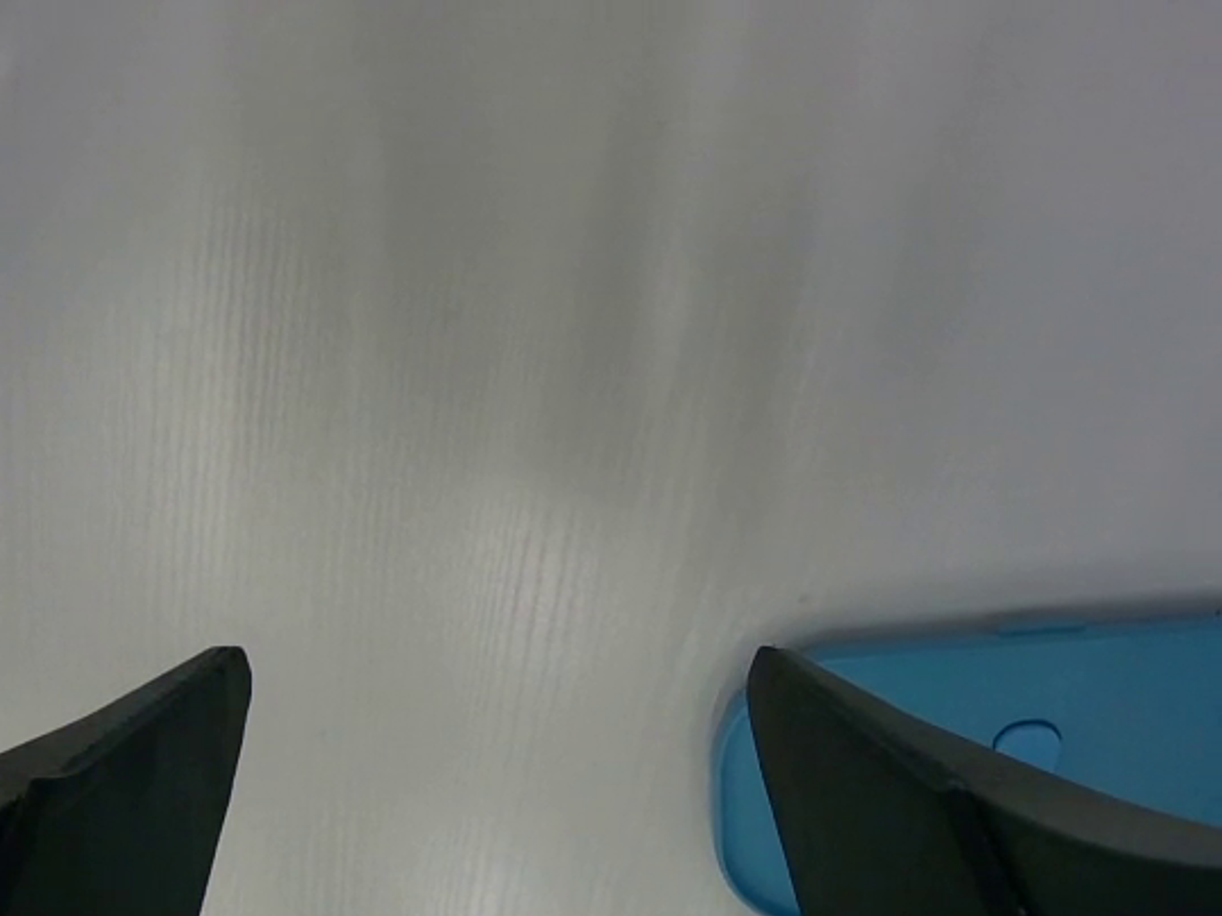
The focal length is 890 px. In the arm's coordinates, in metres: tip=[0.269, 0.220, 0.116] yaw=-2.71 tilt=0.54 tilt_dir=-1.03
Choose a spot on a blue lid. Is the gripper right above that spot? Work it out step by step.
Blue lid: pixel (1102, 704)
Spot straight below the gripper: (524, 501)
Gap right in the image ≈ 0.170 m
Gap up in the image ≈ -0.059 m
Image right, in the arm's axes = (cos(yaw), sin(yaw)) = (cos(-2.71), sin(-2.71)) = (-0.908, -0.418)
Image up, in the arm's axes = (-sin(yaw), cos(yaw)) = (0.418, -0.908)
Move = gap right × image right + gap up × image up = 0.170 × (-0.908, -0.418) + (-0.059) × (0.418, -0.908) = (-0.179, -0.017) m
Goal = tip + move = (0.269, 0.220) + (-0.179, -0.017) = (0.090, 0.203) m
Length of the move = √((-0.179)² + (-0.017)²) = 0.180 m
Lined up (within 0.02 m)? 0.180 ≥ 0.02, so no
